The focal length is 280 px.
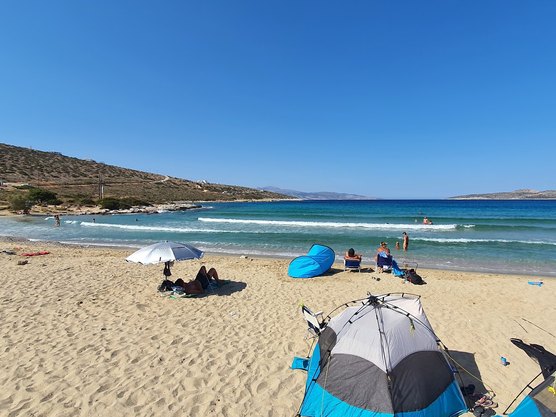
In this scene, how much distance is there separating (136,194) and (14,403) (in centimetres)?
7216

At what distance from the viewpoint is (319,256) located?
1157cm

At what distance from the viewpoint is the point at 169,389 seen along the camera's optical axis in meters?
4.57

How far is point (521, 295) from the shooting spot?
8460 millimetres

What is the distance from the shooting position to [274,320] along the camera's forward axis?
23.3 feet

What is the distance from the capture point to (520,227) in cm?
2585

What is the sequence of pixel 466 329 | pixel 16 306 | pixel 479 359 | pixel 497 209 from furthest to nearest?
1. pixel 497 209
2. pixel 16 306
3. pixel 466 329
4. pixel 479 359

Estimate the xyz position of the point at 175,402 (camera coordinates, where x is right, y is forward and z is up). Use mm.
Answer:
(-1530, 4312, -2946)

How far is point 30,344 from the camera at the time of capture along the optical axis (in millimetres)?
5962

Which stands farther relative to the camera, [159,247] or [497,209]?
[497,209]

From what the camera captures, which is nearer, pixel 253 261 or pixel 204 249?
pixel 253 261

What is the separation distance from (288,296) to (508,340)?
5664mm

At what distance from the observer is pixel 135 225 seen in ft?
102

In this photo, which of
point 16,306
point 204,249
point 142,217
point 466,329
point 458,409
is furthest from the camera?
point 142,217

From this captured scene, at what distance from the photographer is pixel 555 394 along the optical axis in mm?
3214

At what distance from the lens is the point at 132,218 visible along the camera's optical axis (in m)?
39.2

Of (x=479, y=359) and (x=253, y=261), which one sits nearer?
(x=479, y=359)

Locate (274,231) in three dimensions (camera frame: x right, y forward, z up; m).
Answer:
(-0.23, 26.15, -2.24)

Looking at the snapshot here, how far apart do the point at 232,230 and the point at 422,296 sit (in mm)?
21027

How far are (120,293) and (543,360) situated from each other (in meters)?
10.8

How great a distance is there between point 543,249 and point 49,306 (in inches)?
952

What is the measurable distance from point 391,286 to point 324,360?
22.0 ft

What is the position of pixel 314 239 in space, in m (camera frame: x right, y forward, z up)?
(2.91, 21.16, -2.40)
